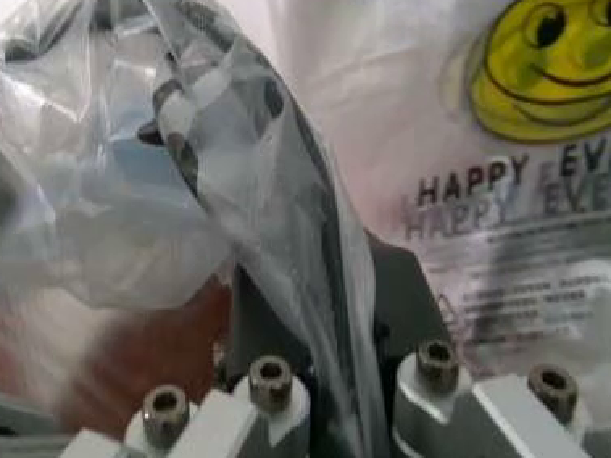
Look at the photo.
**What's the depth of point (602, 297) in this frame?**
0.336 m.

**What's the camera depth reading for point (424, 421)?**
0.092 m.

**dist point (497, 215) to point (424, 421)?**
0.284 m.

